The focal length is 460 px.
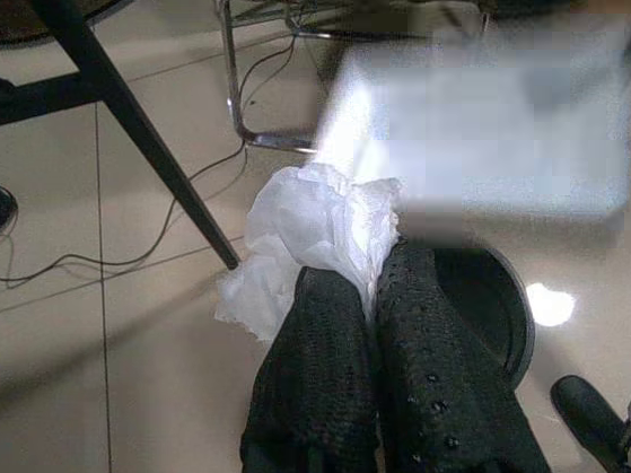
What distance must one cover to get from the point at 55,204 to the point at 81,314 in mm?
256

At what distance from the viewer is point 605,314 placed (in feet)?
2.37

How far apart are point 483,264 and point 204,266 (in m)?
0.50

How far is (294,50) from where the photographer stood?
1081 millimetres

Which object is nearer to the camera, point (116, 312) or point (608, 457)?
point (608, 457)

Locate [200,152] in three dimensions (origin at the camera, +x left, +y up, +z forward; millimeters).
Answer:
(242, 175, 969)

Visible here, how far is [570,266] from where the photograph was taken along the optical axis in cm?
76.3

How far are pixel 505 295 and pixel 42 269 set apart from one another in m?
0.83

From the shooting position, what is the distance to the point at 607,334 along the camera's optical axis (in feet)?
2.32

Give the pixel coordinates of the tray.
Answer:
(497, 129)

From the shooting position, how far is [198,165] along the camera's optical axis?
95.6 centimetres

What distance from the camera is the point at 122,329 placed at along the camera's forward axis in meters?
0.82

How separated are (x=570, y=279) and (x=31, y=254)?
0.99m

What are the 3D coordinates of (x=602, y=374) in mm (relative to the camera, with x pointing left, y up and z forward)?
(-428, -206, 682)

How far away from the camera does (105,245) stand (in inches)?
35.27

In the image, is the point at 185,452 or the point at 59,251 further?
the point at 59,251

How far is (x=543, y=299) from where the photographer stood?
746 millimetres

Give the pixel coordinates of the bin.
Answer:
(492, 308)

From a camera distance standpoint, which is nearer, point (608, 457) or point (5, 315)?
point (608, 457)
